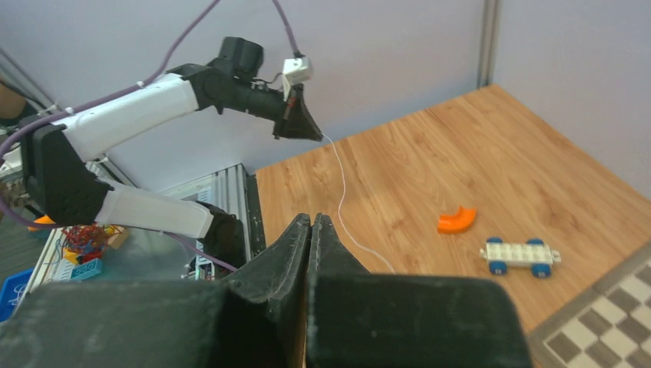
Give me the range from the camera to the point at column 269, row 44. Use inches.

29 in

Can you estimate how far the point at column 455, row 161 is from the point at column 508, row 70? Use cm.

30 cm

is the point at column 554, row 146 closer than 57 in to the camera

yes

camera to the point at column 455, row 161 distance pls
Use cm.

75 cm

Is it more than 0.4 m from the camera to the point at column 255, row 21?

yes

